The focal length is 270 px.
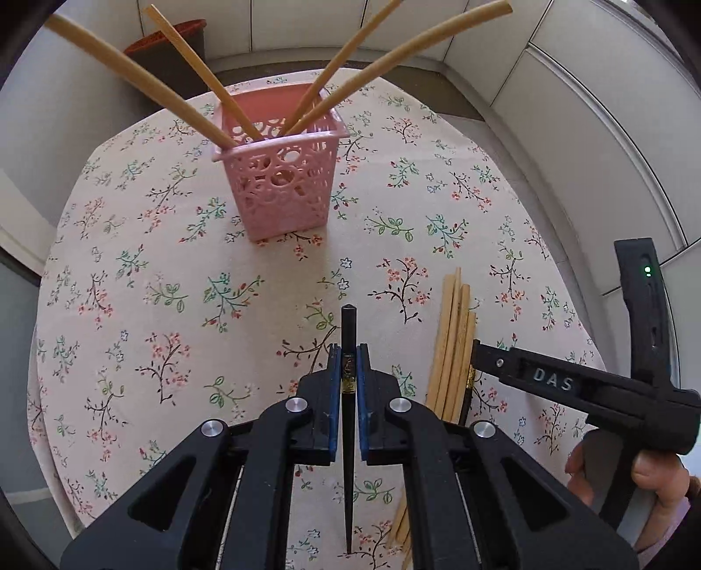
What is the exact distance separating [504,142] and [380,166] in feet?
2.690

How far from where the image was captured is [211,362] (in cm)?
17.2

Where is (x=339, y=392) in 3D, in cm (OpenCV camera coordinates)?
(-0.4, 3.6, 8.7)

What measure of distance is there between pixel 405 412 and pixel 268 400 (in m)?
0.128

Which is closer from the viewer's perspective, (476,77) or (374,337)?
(374,337)

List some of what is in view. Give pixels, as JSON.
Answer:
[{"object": "gold band", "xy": [349, 386]}, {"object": "rust-red seat", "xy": [191, 29]}]

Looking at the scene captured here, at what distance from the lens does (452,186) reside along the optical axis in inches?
10.58

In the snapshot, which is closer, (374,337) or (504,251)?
(374,337)

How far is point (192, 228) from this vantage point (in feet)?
0.674

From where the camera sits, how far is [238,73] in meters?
0.703

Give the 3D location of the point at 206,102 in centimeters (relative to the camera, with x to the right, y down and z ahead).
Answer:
(-19.1, -24.3, 25.7)

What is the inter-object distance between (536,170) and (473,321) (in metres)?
0.770

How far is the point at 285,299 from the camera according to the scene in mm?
198

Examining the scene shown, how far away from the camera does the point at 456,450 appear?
0.060 metres

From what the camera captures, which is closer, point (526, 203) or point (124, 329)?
point (124, 329)

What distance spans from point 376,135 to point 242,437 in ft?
1.032

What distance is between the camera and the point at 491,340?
8.33 inches

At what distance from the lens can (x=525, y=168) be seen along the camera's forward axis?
70.6cm
